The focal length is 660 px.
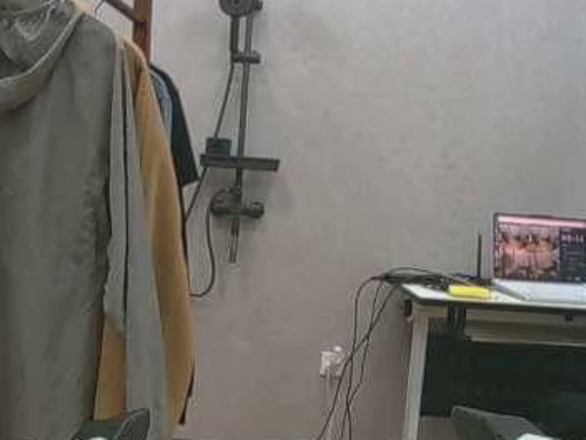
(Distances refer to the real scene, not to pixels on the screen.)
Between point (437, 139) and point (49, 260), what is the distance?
1.781m

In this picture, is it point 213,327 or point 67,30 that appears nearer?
point 67,30

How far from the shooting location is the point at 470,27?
2.408 metres

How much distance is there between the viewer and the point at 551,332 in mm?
2002

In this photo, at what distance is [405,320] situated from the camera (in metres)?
2.427

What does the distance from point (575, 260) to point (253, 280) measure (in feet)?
3.673

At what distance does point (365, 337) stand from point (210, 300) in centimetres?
58.8

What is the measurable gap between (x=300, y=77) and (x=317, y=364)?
1.045 m

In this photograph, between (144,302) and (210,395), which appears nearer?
(144,302)

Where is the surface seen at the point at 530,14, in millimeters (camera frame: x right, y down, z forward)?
(843, -727, 2418)

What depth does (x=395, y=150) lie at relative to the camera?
7.913 feet

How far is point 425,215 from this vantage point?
2.428m

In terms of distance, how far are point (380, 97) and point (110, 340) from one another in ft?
5.659

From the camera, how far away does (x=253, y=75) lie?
2.371 metres

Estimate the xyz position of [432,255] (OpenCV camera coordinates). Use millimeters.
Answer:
(511, 136, 2436)

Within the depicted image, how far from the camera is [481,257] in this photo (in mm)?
2203

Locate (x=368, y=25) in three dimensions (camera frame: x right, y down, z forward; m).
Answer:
(0.266, -0.681, 2.387)

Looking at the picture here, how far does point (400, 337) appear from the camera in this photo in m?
2.429

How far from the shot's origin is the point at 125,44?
0.901 m

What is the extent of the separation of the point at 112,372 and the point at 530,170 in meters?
1.958

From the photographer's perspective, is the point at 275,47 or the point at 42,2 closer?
the point at 42,2
